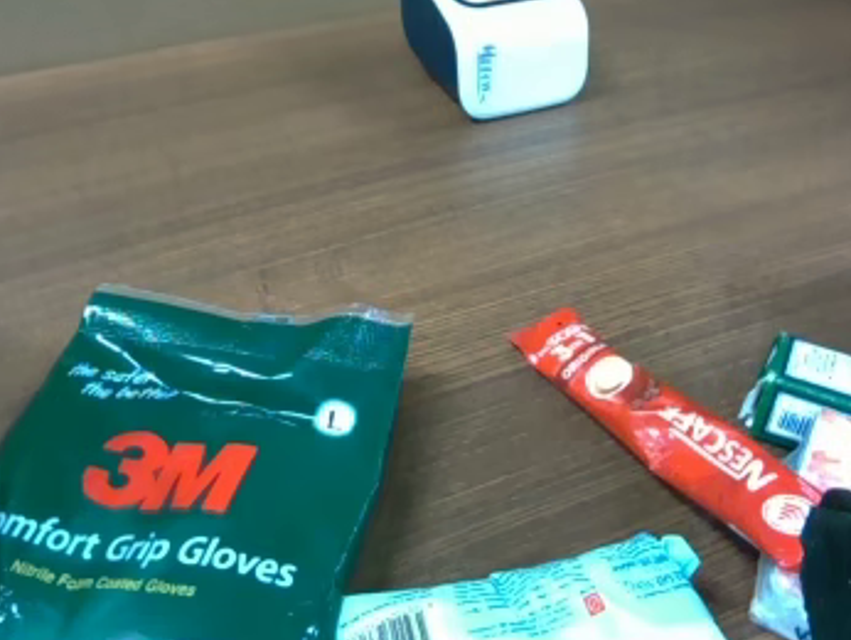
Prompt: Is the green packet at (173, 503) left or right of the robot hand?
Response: From what I can see, left.

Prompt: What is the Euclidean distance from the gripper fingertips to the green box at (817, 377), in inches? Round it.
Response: Something like 9 in.

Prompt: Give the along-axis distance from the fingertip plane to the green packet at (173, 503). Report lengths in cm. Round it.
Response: About 12 cm along the axis.

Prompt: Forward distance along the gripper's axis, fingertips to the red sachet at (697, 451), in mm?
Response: 137 mm ahead.

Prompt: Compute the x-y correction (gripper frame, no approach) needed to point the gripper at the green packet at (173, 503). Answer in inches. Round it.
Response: You'd move 3 in to the left and 4 in down.

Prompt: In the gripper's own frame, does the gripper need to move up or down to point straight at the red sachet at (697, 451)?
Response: To aim directly at the red sachet at (697, 451), the end effector must shift, in its own frame, down.

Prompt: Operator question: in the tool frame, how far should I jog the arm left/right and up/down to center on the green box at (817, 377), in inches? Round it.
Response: To line the gripper up with the green box at (817, 377) in its own frame, it should move 6 in to the right and 4 in down.

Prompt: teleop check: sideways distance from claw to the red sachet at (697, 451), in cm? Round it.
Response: 10 cm to the right, roughly.

